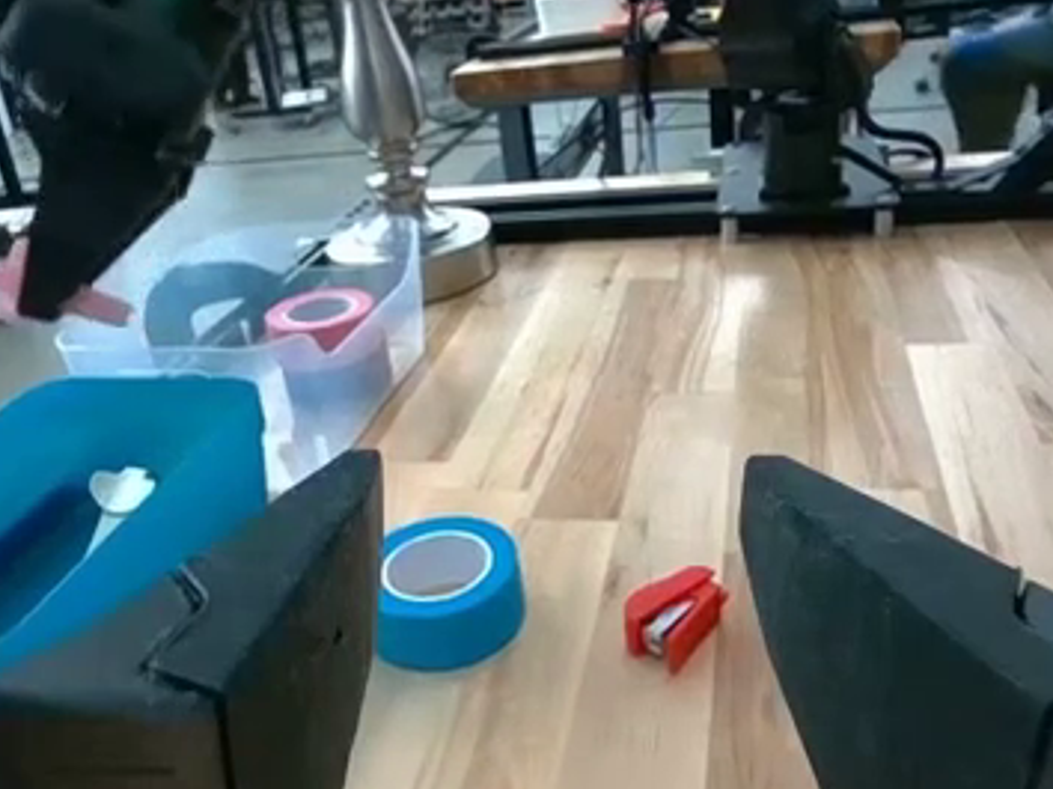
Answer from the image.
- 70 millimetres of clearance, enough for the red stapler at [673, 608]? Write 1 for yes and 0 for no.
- 1
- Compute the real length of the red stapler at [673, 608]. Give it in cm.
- Roughly 4.2 centimetres.
